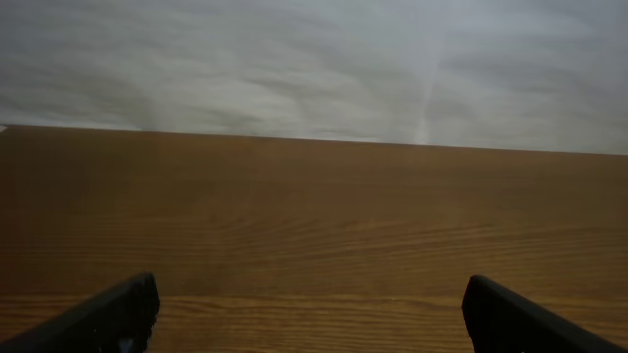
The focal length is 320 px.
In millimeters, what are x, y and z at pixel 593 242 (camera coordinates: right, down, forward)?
(375, 86, 413)

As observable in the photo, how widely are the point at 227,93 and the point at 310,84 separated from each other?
6.26 inches

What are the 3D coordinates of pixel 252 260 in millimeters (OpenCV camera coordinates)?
(-59, 91, 348)

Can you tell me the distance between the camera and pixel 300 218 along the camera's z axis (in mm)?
420

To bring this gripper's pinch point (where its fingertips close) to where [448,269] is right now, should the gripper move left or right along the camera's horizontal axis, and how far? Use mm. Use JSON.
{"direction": "right", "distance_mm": 159}

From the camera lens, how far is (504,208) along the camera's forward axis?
0.473 m

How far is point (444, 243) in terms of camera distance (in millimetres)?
394

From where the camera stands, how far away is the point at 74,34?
21.36 inches

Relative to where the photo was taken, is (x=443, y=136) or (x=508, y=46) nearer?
(x=508, y=46)

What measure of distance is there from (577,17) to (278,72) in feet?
1.759

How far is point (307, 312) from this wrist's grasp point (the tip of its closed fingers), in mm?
218

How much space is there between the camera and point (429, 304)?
0.311 metres

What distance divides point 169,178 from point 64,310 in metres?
0.234

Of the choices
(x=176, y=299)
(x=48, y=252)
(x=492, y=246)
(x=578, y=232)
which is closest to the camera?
(x=176, y=299)

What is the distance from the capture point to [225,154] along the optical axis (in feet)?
1.862

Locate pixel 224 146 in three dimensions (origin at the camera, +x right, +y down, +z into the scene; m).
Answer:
(-0.155, -0.058, 0.596)

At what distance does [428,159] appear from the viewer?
608mm

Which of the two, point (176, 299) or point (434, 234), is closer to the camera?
point (176, 299)

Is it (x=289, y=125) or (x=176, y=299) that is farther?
(x=289, y=125)

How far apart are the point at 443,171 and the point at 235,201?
36.9 centimetres

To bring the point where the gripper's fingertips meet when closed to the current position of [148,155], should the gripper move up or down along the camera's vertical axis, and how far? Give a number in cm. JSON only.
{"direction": "up", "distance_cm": 7.4}

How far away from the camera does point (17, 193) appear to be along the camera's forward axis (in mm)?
427

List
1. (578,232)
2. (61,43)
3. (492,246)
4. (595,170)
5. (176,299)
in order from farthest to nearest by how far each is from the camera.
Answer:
(595,170) → (61,43) → (578,232) → (492,246) → (176,299)

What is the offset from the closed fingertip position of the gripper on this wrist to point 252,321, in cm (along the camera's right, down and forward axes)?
(-4.9, 9.3, 18.6)

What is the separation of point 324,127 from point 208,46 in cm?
26.1

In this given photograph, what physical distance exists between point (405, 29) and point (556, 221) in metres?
0.386

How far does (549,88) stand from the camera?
619mm
